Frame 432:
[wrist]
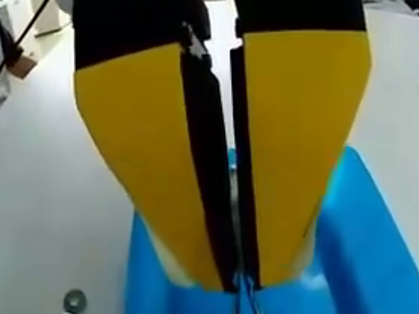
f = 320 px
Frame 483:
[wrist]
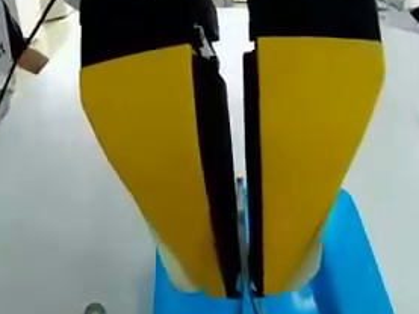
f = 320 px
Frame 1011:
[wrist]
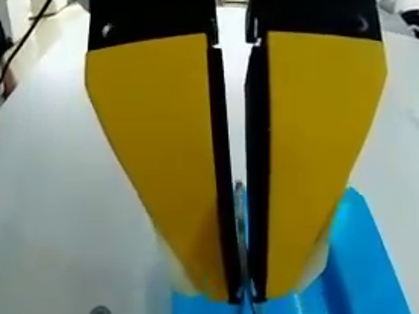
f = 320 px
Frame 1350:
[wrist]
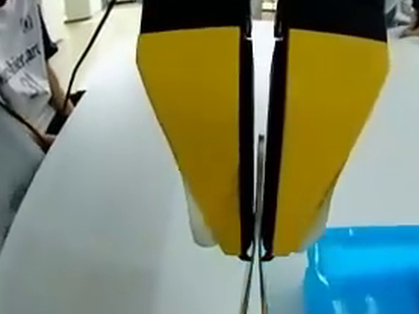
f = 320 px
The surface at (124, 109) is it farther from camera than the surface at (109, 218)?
Yes.
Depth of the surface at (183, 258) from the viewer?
~232 mm.
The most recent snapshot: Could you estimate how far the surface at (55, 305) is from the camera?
~200 mm.
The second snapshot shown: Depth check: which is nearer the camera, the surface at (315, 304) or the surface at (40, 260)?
The surface at (315, 304).
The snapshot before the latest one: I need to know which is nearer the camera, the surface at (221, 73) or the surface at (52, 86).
The surface at (221, 73).
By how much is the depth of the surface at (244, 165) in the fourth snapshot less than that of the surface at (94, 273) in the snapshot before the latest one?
137 mm.
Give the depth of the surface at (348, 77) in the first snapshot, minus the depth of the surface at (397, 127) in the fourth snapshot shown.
-323 mm.
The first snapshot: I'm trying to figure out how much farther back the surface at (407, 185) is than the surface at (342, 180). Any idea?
~39 mm.
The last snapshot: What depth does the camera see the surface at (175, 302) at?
~204 mm.
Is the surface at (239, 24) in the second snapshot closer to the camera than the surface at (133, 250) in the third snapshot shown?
No.
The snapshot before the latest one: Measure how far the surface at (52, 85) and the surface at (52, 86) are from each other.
~7 mm.
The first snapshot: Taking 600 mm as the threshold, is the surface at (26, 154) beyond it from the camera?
No.
